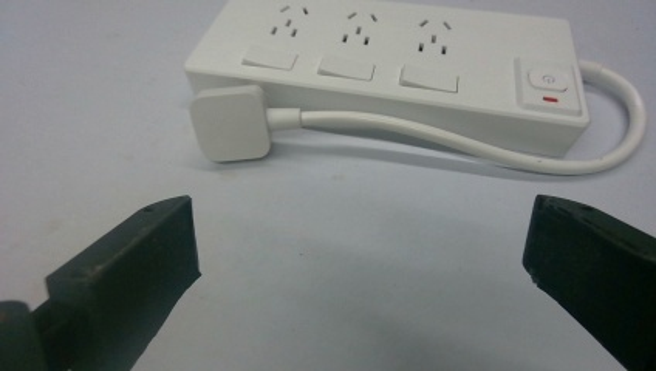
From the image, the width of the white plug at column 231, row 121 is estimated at 37 mm.
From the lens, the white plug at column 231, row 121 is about 164 mm away.
